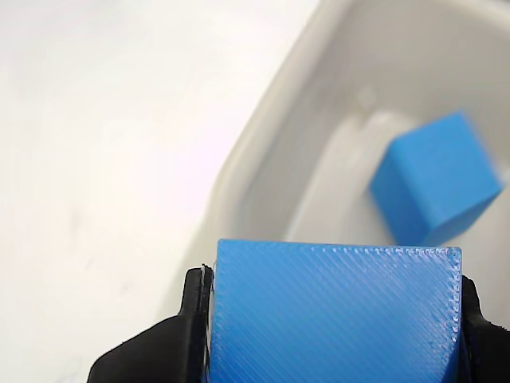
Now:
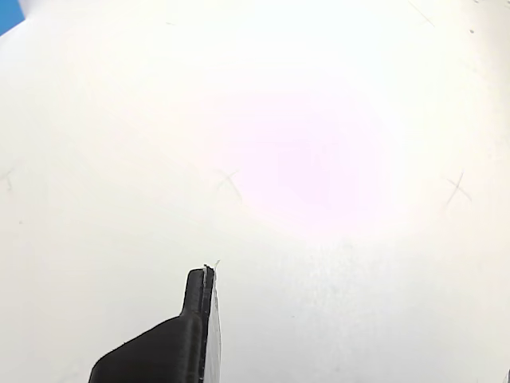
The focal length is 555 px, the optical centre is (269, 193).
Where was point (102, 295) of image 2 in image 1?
out of view
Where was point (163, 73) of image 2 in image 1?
out of view
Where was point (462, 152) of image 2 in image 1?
out of view
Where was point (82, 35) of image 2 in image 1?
out of view
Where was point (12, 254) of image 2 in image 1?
out of view
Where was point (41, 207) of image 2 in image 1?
out of view
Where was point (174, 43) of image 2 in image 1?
out of view
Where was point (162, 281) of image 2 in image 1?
out of view
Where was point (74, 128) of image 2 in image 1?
out of view
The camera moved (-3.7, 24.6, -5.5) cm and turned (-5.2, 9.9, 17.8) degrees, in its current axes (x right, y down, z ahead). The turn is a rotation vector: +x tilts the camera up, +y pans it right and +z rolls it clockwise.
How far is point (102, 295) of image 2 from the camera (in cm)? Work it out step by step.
Match in image 1: out of view, so can't triangulate
Depth ≈ 21.2 cm
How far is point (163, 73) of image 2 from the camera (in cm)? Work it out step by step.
Match in image 1: out of view, so can't triangulate
Depth ≈ 25.6 cm
